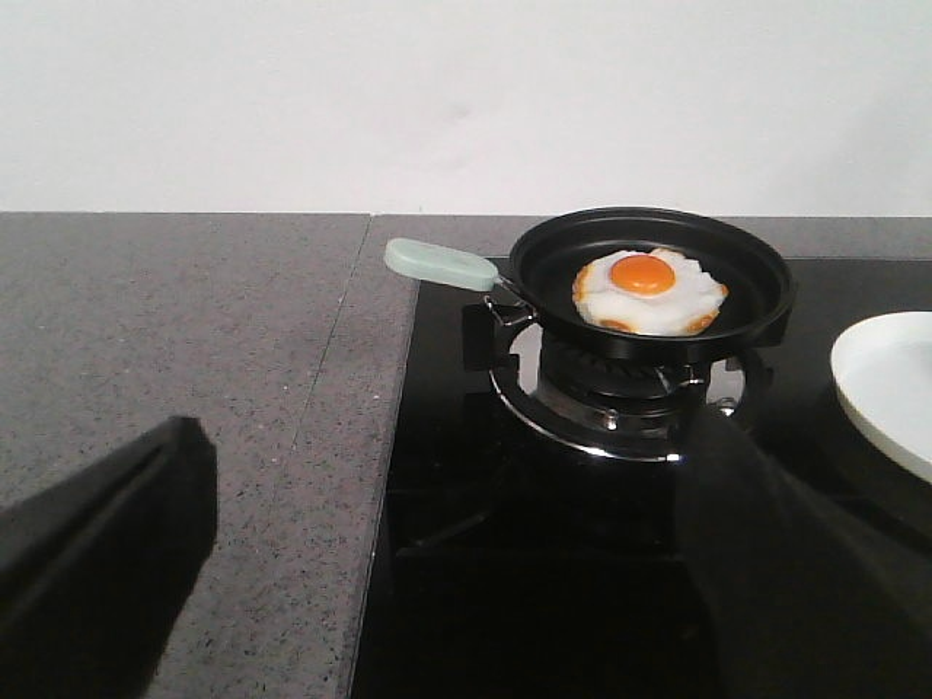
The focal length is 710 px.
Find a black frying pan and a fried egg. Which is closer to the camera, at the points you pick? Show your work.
Black frying pan: pixel (548, 255), depth ≈ 48.5 cm
Fried egg: pixel (656, 291), depth ≈ 43.1 cm
Compare the depths: 43.1 < 48.5
Closer: fried egg
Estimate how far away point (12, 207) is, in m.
0.721
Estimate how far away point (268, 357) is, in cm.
50.7
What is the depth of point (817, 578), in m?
0.077
